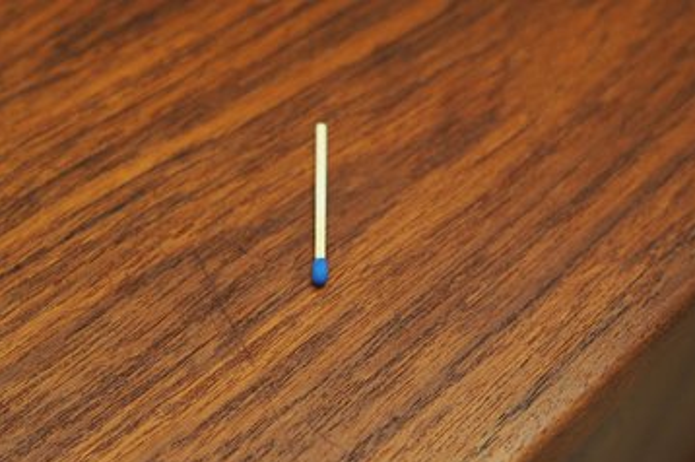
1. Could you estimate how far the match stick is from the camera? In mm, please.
~355 millimetres
